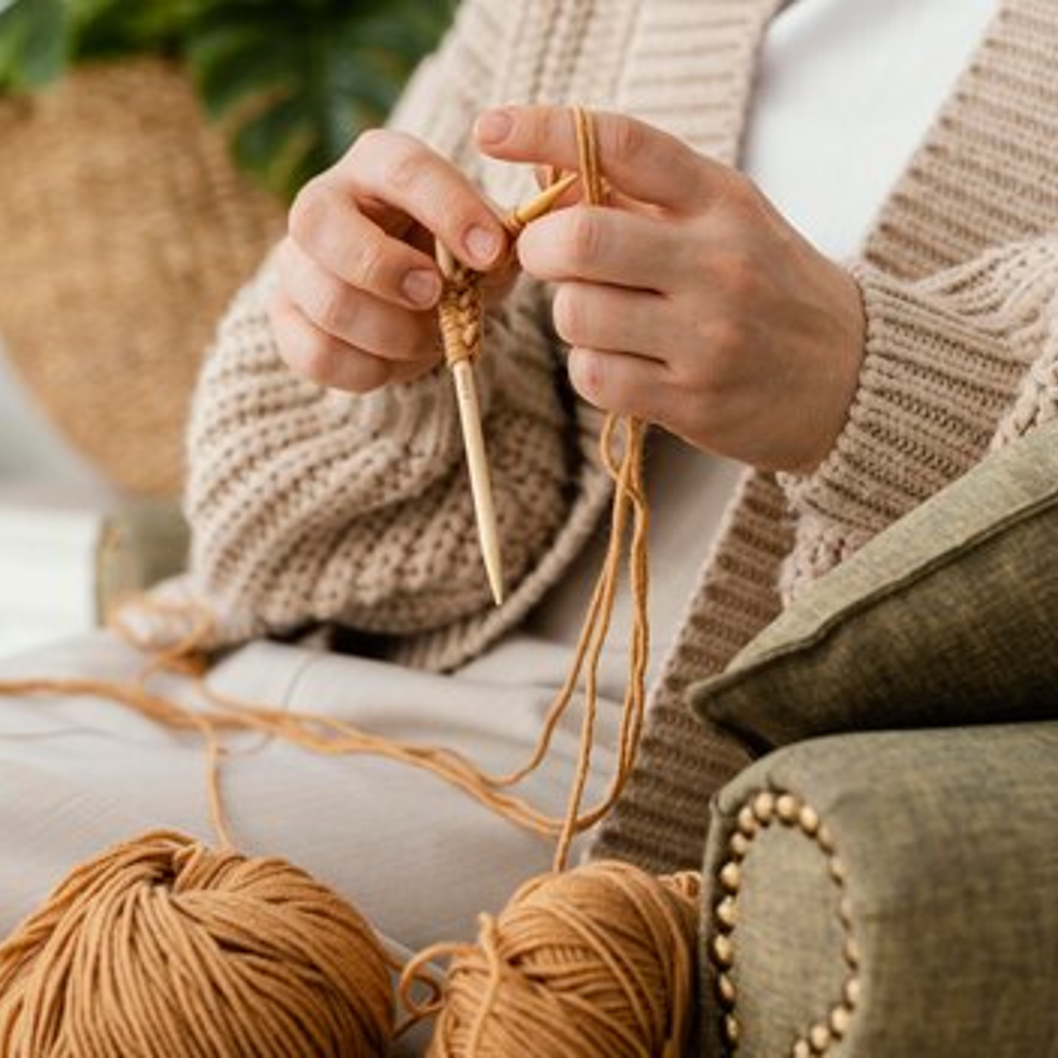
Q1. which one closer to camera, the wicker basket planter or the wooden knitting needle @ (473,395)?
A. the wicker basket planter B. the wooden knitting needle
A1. B. the wooden knitting needle

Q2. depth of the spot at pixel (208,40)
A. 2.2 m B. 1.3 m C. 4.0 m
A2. A. 2.2 m

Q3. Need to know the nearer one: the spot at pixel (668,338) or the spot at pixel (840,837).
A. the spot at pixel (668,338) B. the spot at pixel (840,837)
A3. B. the spot at pixel (840,837)

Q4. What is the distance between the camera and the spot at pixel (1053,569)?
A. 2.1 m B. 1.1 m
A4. B. 1.1 m

